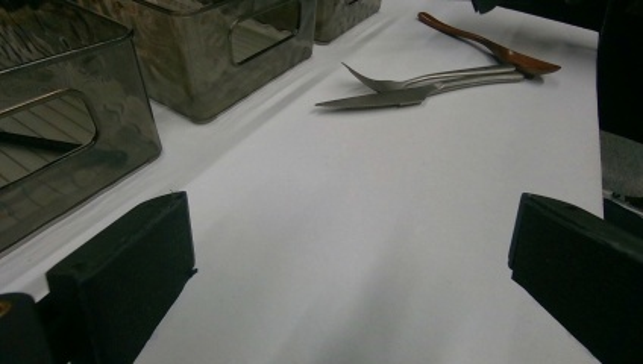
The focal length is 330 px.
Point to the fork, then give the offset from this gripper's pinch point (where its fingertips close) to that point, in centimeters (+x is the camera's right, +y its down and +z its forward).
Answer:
(423, 78), offset (8.6, -10.3, 19.3)

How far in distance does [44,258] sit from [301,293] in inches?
4.93

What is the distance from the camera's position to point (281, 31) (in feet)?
1.043

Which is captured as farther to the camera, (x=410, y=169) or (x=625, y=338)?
(x=410, y=169)

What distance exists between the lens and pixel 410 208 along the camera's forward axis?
0.201m

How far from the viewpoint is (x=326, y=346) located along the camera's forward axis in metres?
0.142

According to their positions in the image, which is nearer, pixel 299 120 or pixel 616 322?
pixel 616 322

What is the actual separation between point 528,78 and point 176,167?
0.345 metres

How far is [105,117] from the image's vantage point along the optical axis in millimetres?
169

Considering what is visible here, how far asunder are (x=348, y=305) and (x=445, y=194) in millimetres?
101

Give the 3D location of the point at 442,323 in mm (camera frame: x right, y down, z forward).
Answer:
(58, 67, 154)

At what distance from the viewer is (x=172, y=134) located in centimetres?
22.7

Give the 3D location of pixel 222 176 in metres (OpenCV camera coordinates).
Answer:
(-0.061, -0.003, 0.205)

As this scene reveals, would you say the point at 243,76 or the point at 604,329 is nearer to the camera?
the point at 604,329

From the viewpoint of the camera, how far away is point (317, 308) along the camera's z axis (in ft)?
0.503

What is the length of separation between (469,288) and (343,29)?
0.980 feet

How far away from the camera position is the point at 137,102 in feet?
0.594

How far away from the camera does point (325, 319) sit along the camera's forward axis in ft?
0.493
